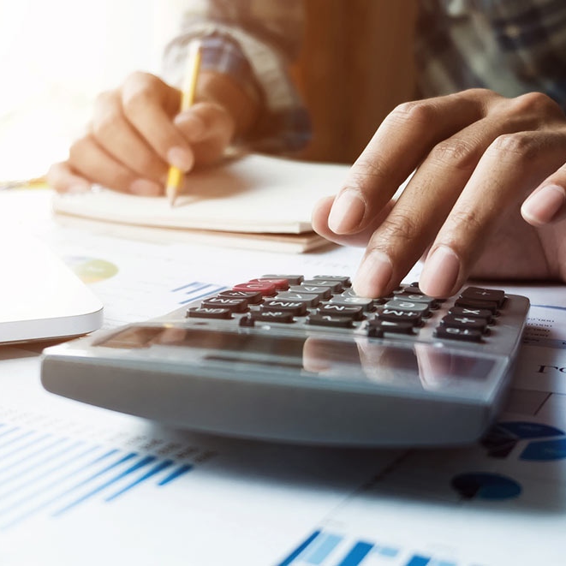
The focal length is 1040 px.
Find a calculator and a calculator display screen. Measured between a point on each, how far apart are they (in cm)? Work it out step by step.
Calculator: at (309, 365), depth ≈ 29.1 cm
Calculator display screen: at (320, 358), depth ≈ 29.9 cm
Gap across the image ≈ 0.4 cm
Depth gap = 29.9 - 29.1 = 0.8 cm
Distance = √(gap across the image² + depth gap²) = √(0.4² + 0.8²) = 0.9 cm
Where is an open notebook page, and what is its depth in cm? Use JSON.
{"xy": [223, 199], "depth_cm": 65.2}
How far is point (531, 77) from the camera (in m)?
0.965
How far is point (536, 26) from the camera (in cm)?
93.2
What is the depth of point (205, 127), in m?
0.750
